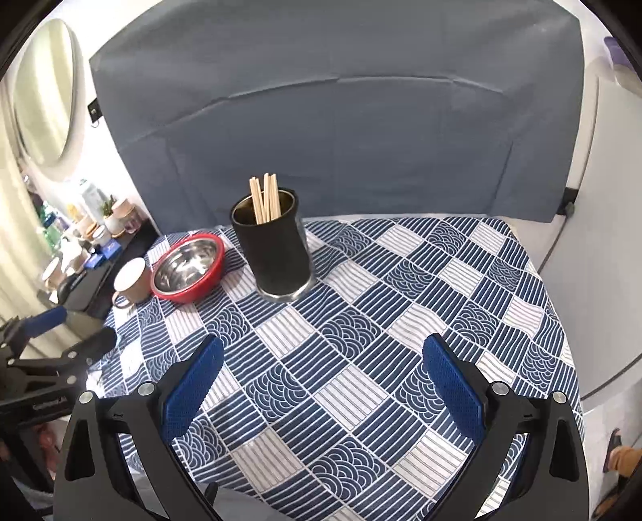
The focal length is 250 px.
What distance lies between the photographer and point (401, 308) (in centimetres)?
38.5

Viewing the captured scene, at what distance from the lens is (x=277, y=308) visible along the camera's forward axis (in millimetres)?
419

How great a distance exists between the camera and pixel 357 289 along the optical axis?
424mm

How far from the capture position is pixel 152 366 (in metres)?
0.35

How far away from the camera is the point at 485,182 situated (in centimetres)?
45.1

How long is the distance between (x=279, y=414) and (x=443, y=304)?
308 mm

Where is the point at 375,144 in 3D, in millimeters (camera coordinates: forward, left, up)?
(436, -106, 224)

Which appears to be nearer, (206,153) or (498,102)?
(498,102)

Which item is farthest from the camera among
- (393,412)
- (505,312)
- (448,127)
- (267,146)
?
(267,146)

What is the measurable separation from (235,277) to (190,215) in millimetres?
269

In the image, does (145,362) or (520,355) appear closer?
(520,355)

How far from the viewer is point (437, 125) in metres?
0.38

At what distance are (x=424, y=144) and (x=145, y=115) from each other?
616 millimetres

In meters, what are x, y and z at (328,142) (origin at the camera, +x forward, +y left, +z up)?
(0.442, -0.015, 0.229)

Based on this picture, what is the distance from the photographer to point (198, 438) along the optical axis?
0.26 metres

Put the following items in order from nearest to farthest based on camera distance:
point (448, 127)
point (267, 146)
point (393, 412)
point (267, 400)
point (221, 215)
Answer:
point (393, 412)
point (267, 400)
point (448, 127)
point (267, 146)
point (221, 215)

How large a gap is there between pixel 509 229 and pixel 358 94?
45.2cm

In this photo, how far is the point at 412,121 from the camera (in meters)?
0.39

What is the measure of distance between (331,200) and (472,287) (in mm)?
346

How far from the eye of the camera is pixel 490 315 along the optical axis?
1.128ft

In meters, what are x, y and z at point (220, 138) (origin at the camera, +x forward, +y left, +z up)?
(0.443, 0.208, 0.256)

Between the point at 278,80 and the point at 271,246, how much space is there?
0.30 meters

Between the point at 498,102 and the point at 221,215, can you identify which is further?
the point at 221,215
